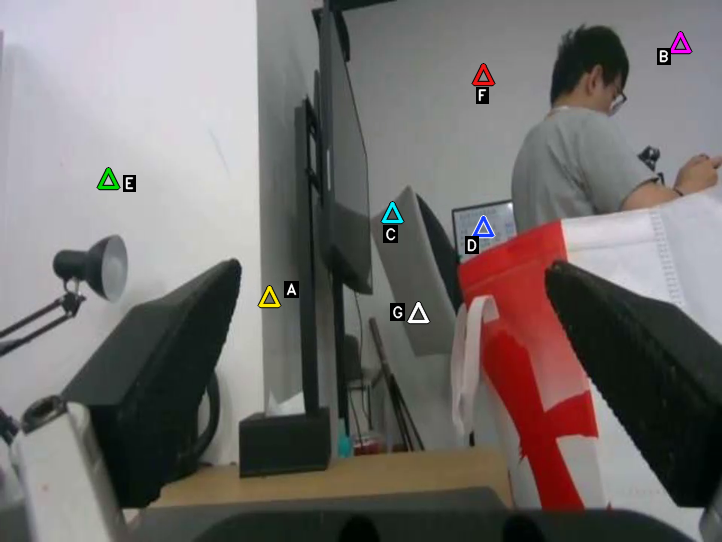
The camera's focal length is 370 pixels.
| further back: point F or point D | point F |
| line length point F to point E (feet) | 11.0 |
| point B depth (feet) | 10.6 |
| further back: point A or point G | point G |
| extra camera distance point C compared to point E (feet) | 2.7 |
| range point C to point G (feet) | 1.6 |
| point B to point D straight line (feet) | 7.2 |
